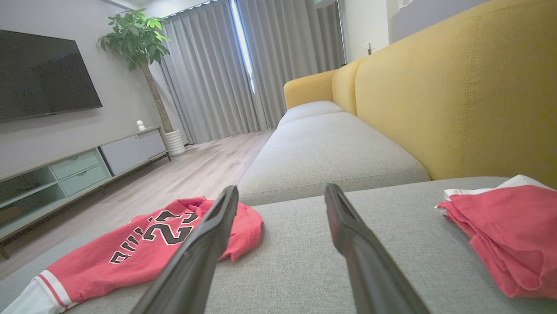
1. Of the surface at [463, 300] and the surface at [87, 136], which has the smaller depth?
The surface at [463, 300], by the look of it.
2. Estimate the true distance between the surface at [336, 42] and the surface at [124, 150].
Around 10.2 feet.
3. Tell me the depth offset from the surface at [475, 293] to the surface at [197, 87].
Around 11.1 feet, I think.
4. Find the real distance, not the image one, between the surface at [197, 87] and the surface at [58, 41].
roughly 5.9 feet
5. Could you check if the surface at [336, 42] is closer to the camera than 14 feet?
Yes.
6. Guess how far the surface at [124, 150] is from the lens.
About 7.4 feet.
7. quick q: the surface at [58, 41] under 4 feet from the cam?
No.
